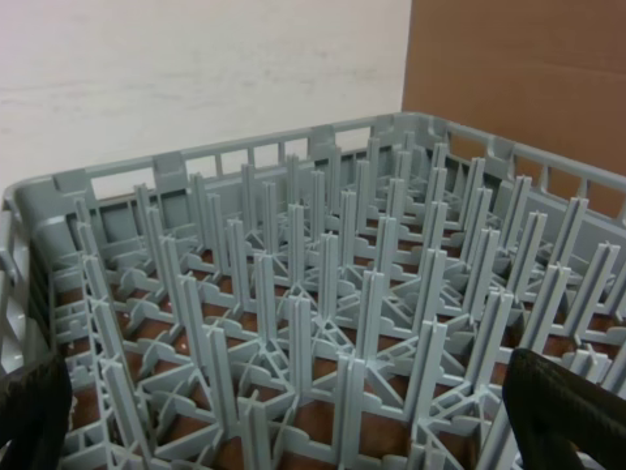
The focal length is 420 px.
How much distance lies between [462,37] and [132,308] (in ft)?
1.758

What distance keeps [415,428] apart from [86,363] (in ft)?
0.767

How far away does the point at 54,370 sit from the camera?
82mm

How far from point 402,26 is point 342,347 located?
0.553 m

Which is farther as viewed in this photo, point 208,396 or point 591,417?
point 208,396

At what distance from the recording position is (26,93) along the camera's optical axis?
1.534 ft

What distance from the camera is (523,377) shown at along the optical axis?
86 mm

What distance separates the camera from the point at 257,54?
0.577m

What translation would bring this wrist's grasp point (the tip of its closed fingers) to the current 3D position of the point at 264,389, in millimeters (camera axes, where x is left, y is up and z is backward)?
(28, -71, -192)

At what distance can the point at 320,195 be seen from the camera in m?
0.433

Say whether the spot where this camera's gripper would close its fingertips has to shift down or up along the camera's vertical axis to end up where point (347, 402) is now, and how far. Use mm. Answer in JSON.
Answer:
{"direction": "down", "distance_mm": 51}

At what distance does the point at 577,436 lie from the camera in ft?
0.233

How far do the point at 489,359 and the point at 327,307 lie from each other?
12.0cm

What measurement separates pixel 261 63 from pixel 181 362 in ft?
1.434

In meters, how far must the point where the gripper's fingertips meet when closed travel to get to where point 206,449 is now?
0.177

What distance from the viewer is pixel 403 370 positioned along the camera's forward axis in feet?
0.978

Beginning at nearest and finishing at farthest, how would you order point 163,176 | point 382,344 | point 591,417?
point 591,417 → point 382,344 → point 163,176

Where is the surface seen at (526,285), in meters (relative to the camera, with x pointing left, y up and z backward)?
(-0.178, -0.042, -0.364)

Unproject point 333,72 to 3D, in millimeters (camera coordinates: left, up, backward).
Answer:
(-30, 246, -643)

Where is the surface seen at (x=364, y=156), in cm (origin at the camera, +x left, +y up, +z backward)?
(-6.3, 9.8, -53.2)

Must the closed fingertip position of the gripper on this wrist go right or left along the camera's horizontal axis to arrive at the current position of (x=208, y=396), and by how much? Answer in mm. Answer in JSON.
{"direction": "left", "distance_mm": 64}

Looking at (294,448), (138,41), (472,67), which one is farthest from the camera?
(472,67)

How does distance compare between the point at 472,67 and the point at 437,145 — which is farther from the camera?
the point at 472,67

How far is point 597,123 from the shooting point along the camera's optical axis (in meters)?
0.437

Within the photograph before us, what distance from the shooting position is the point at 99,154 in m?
0.534

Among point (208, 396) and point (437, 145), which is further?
point (437, 145)

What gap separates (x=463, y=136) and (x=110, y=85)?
0.431 metres
